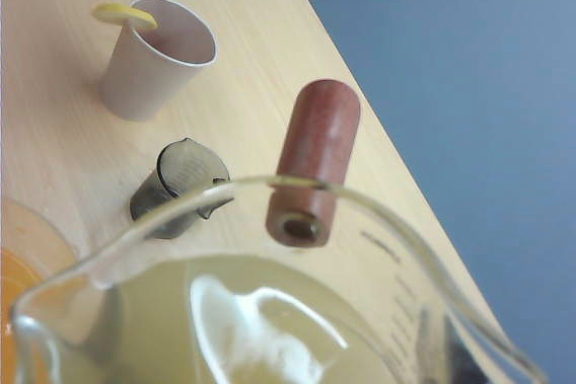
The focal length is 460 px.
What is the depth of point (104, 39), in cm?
45.0
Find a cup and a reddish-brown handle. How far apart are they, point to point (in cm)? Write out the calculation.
Cup: pixel (154, 62), depth ≈ 35.6 cm
Reddish-brown handle: pixel (318, 143), depth ≈ 10.4 cm
Gap in the image plane ≈ 14.5 cm
Depth gap = 35.6 - 10.4 = 25.2 cm
Total distance = √(gap in the image plane² + depth gap²) = √(14.5² + 25.2²) = 29.1 cm
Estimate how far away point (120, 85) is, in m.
0.385
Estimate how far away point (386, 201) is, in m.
0.613
